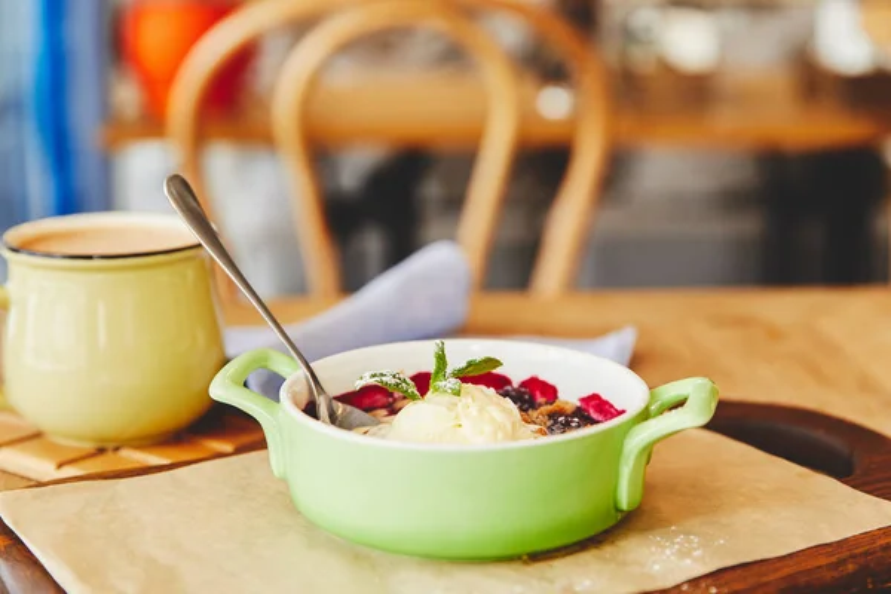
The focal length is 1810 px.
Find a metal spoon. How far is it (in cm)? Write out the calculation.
Pixel: (229, 266)
Opposite edges: (167, 180), (351, 429)
Apparent span = √((351 − 167)² + (429 − 180)²) = 310 px
Physical span ≈ 12.4 cm
Distance = focal length × physical span / apparent span = 1810 × 12.4 / 310 = 72.4 cm
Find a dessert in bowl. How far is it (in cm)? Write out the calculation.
Pixel: (465, 446)
Opposite edges: (211, 392), (701, 423)
Apparent span = √((701 − 211)² + (423 − 392)²) = 491 px
Physical span ≈ 17.5 cm
Distance = focal length × physical span / apparent span = 1810 × 17.5 / 491 = 64.5 cm
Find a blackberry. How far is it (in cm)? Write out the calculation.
Pixel: (569, 422)
Opposite edges: (547, 426), (593, 419)
Apparent span = √((593 − 547)² + (426 − 419)²) = 47 px
Physical span ≈ 1.8 cm
Distance = focal length × physical span / apparent span = 1810 × 1.8 / 47 = 69.3 cm
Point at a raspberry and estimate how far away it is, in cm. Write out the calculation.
Pixel: (367, 398)
Opposite edges: (337, 398), (392, 397)
Apparent span = √((392 − 337)² + (398 − 397)²) = 55 px
Physical span ≈ 2.2 cm
Distance = focal length × physical span / apparent span = 1810 × 2.2 / 55 = 72.4 cm
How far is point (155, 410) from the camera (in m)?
0.765
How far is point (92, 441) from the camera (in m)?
0.775
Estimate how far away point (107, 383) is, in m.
0.755
